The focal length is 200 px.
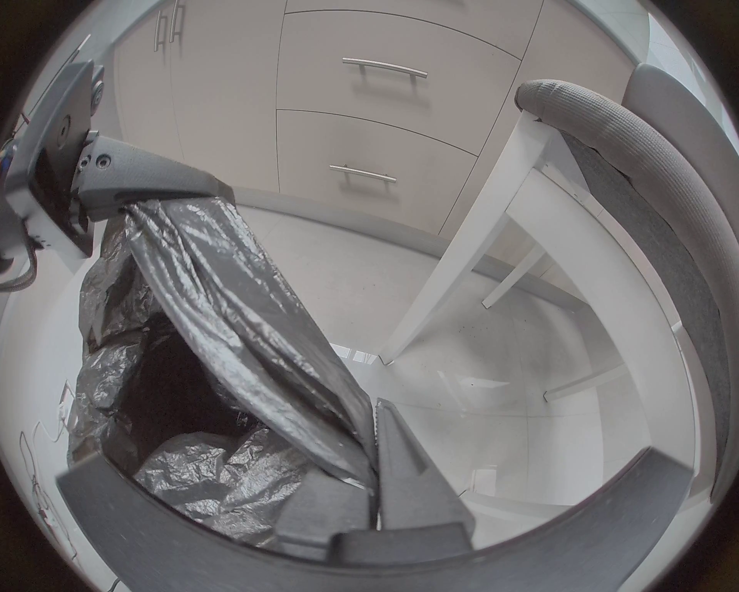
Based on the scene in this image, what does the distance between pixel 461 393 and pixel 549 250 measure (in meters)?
0.38

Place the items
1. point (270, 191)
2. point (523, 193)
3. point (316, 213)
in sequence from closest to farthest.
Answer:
point (523, 193) < point (270, 191) < point (316, 213)

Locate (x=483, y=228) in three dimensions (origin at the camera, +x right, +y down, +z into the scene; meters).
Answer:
(0.092, -0.054, 0.143)

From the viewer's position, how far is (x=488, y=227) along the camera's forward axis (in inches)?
5.50

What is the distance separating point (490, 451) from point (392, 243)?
2.029ft

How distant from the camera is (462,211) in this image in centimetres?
43.9

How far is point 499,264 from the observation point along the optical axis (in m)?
0.56

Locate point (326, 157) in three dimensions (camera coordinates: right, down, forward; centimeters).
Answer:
(-10.0, -32.1, 39.8)

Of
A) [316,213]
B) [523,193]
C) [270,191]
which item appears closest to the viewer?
[523,193]

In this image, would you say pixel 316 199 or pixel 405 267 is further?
pixel 405 267

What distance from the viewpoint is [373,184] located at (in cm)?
43.6

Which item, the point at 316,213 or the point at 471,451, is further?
the point at 316,213

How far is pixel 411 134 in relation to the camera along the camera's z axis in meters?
0.33

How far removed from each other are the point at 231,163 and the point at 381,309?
0.58 m

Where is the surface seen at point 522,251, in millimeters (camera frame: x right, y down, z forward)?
(435, -127, 476)

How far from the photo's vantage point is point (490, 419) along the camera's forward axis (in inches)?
14.23

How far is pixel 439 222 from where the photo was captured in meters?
0.48

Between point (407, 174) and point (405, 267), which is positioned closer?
point (407, 174)

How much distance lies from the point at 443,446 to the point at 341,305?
0.37 m

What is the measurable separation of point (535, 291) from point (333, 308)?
748mm

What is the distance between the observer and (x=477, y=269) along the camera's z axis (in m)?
0.63

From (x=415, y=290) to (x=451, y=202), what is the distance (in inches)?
9.54

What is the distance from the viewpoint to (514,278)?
0.45m
